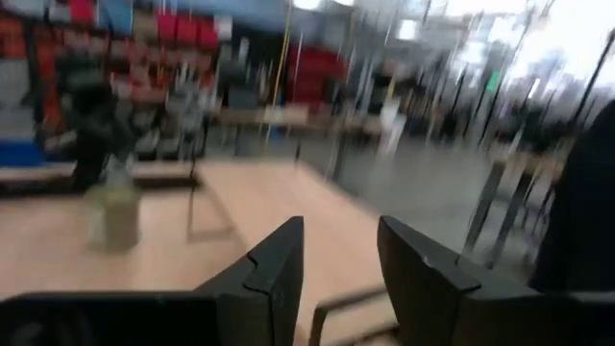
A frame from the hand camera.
<question>Compute the depth of the spot at pixel [121, 143] in camera coordinates.
A) 75 centimetres
B) 49 centimetres</question>
<answer>B</answer>
<question>What depth does the camera see the spot at pixel [422, 208] at?
A) 79 centimetres
B) 39 centimetres
C) 161 centimetres
D) 328 centimetres</question>
<answer>D</answer>
<question>please estimate depth for the spot at pixel [252, 206]
A) 77 centimetres
B) 41 centimetres
C) 275 centimetres
D) 146 centimetres</question>
<answer>B</answer>
